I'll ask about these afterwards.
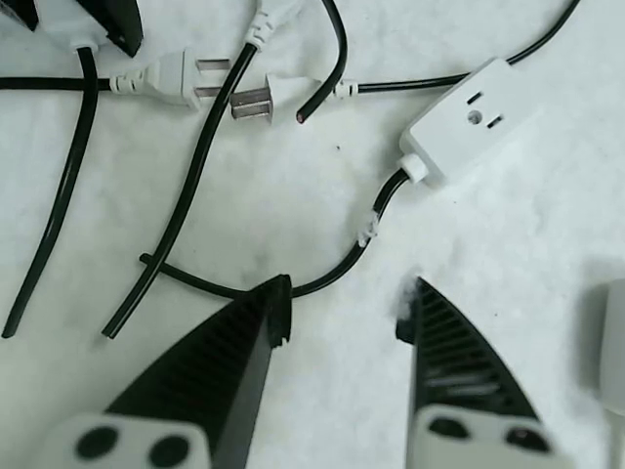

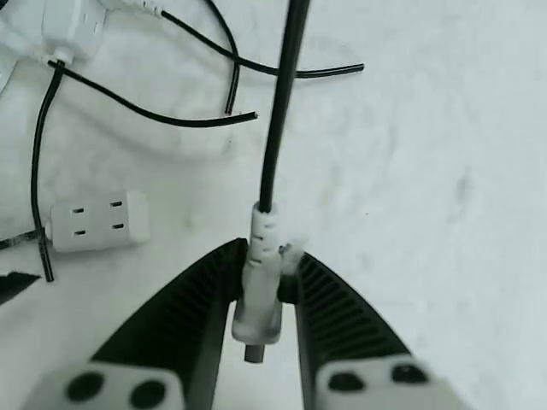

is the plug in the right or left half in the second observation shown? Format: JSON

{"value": "left"}

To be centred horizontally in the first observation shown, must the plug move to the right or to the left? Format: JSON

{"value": "left"}

